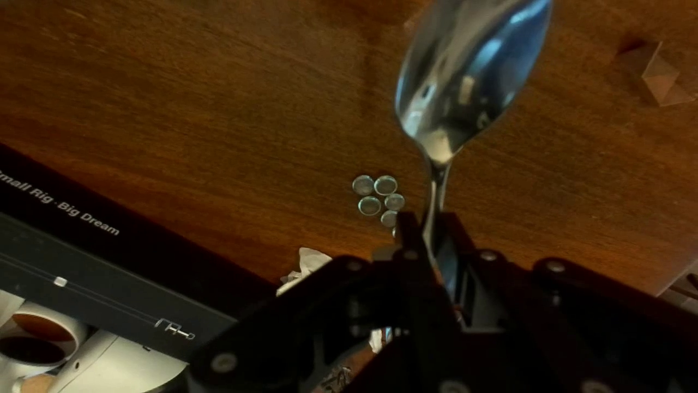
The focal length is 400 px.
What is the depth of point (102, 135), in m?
0.330
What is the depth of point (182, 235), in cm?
39.4
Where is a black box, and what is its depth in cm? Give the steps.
Pixel: (93, 229)
Edge pixels: (85, 321), (139, 215)
Span in the image = √((139 − 85)² + (321 − 215)²) = 119 px
Physical span ≈ 10.3 cm
Depth = focal length × physical span / span in the image = 400 × 10.3 / 119 = 34.6 cm
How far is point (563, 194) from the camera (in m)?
0.383
